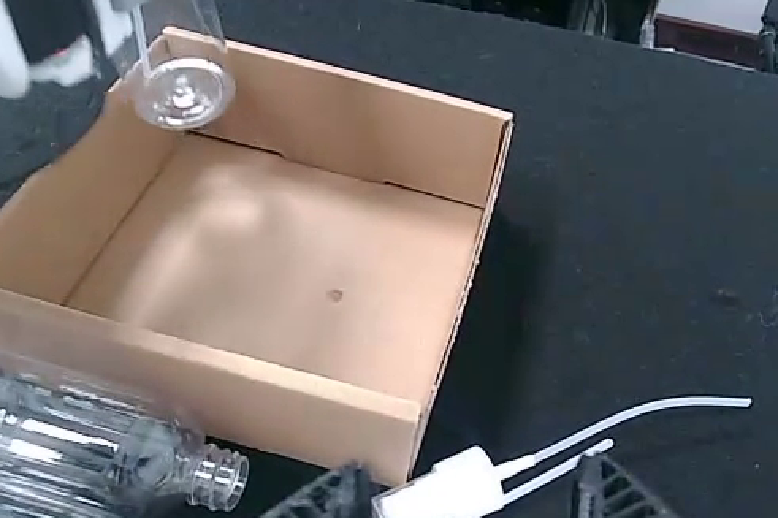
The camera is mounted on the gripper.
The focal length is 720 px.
Prompt: distance from camera to the bottle near (10, 418) in meters? Return JSON.
Response: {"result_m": 0.230}

Prompt: distance from camera to the cardboard box near (263, 268) in meters? Return JSON.
Response: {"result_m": 0.293}

Prompt: How broad is the cardboard box near (263, 268) in meters? Return JSON.
Response: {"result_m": 0.159}

